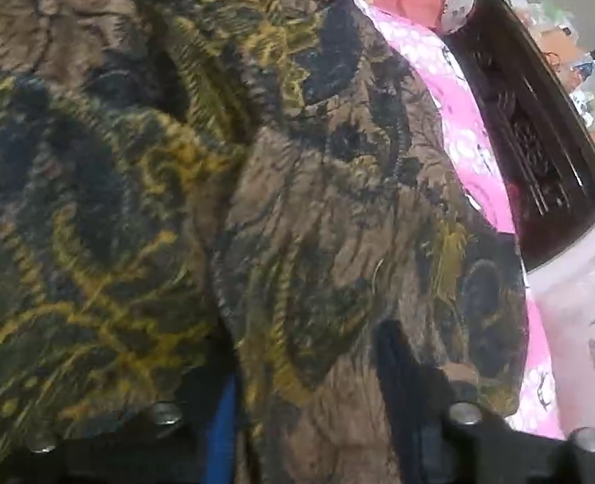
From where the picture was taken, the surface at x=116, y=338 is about 0.090 m away.
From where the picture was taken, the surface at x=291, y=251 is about 0.127 m away.
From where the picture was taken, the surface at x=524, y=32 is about 1.028 m away.
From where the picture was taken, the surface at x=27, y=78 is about 0.077 m away.
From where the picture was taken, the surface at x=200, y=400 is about 0.086 m away.
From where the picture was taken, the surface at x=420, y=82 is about 0.252 m away.
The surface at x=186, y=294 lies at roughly 0.107 m from the camera.
